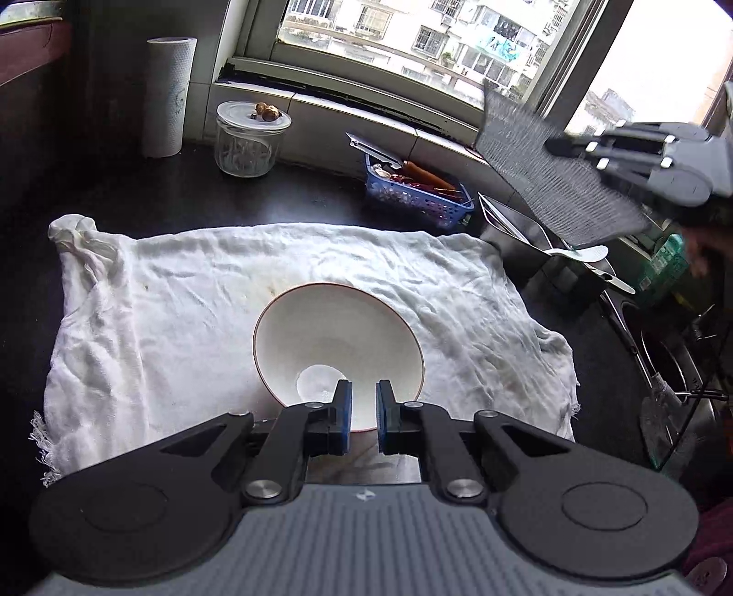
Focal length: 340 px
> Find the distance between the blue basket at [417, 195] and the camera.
about 450mm
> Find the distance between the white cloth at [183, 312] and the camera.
about 265mm
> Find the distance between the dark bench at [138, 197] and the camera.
about 339mm
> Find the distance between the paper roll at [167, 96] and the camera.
about 345mm
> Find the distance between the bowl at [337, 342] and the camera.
about 262mm
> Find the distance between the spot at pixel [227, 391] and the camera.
about 237mm
